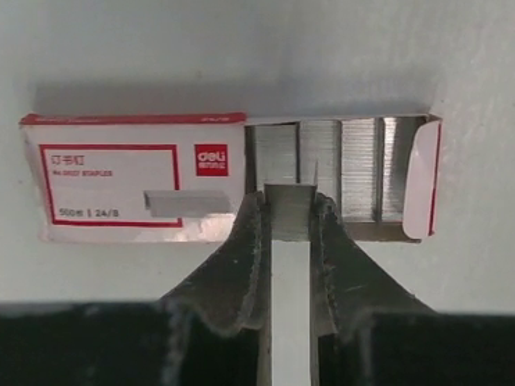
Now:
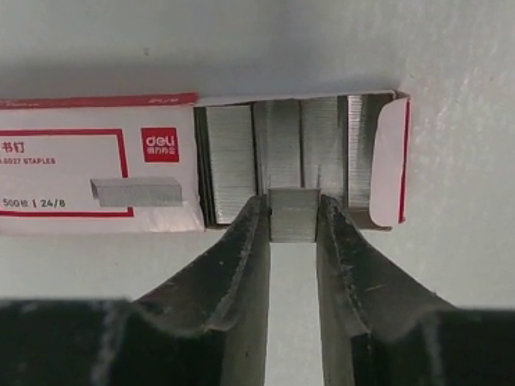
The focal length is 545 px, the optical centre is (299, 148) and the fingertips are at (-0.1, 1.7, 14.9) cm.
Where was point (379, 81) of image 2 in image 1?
[413, 104]
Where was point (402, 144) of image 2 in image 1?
[434, 163]
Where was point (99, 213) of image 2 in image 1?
[149, 222]
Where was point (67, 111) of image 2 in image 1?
[125, 128]
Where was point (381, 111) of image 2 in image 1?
[416, 133]
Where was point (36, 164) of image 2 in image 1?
[94, 176]
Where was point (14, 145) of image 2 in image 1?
[74, 158]
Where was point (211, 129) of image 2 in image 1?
[259, 146]
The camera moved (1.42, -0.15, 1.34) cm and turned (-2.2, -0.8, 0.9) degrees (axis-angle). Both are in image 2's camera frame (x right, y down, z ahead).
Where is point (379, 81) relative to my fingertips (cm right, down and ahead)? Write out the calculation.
In image 1: (413, 104)
Lens distortion: small
With the camera's turn undone = (413, 104) rotated by (2.2, 0.8, -0.9) degrees = (421, 81)
Shift in x = 421 - 379 = 42 px
Pixels from centre = 421 - 299 = 122 px
Depth = (focal length * move right - pixels from centre * move ahead) / shift = (545 * 1.42 - 122 * 1.34) / 42 = (773.9 - 163.48) / 42 = 610.42 / 42 = 14.5 cm
Right of the camera = (x - centre x) * depth / focal length = (379 - 299) * 14.5 / 545 = 2.1 cm
Down from the camera = (y - centre y) * depth / focal length = (81 - 148) * 14.5 / 545 = -1.8 cm
From the fingertips = (right, down, depth) - fingertips = (2.1, -1.8, 14.5) - (-0.1, 1.7, 14.9) = (2.2, -3.5, -0.4) cm
Between the fingers? no
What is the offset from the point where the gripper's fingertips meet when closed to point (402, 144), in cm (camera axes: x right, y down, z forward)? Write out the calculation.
In image 1: (434, 163)
Lens distortion: small
With the camera's turn undone = (434, 163) rotated by (2.2, 0.8, -0.9) degrees = (442, 140)
Shift in x = 442 - 402 = 40 px
Pixels from centre = 442 - 299 = 143 px
Depth = (focal length * move right - pixels from centre * move ahead) / shift = (545 * 1.42 - 143 * 1.34) / 40 = (773.9 - 191.62) / 40 = 582.28 / 40 = 14.6 cm
Right of the camera = (x - centre x) * depth / focal length = (402 - 299) * 14.6 / 545 = 2.8 cm
Down from the camera = (y - centre y) * depth / focal length = (144 - 148) * 14.6 / 545 = -0.1 cm
From the fingertips = (right, down, depth) - fingertips = (2.8, -0.1, 14.6) - (-0.1, 1.7, 14.9) = (2.9, -1.8, -0.3) cm
Between the fingers? maybe
